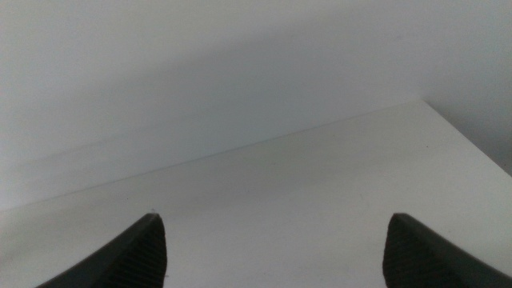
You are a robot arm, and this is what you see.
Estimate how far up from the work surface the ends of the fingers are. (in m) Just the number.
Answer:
0.194
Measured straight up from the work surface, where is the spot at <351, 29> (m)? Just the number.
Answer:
0.151
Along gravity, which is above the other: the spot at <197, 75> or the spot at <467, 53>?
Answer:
spot at <197, 75>
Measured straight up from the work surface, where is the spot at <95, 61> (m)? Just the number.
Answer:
0.222
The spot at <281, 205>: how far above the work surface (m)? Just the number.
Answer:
0.000
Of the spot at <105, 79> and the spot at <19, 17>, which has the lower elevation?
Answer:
spot at <105, 79>
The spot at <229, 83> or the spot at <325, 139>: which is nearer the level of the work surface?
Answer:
spot at <325, 139>
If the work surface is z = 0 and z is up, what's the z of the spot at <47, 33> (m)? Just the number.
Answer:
0.284
